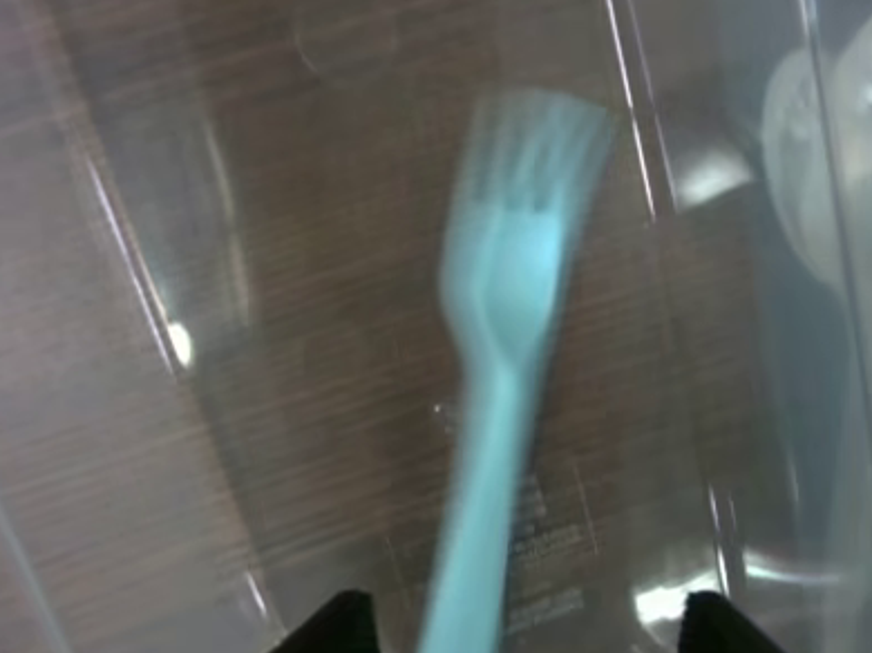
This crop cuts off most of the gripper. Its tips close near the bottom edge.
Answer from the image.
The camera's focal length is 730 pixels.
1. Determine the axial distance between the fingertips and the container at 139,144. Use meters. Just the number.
0.080
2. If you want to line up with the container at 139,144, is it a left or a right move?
left
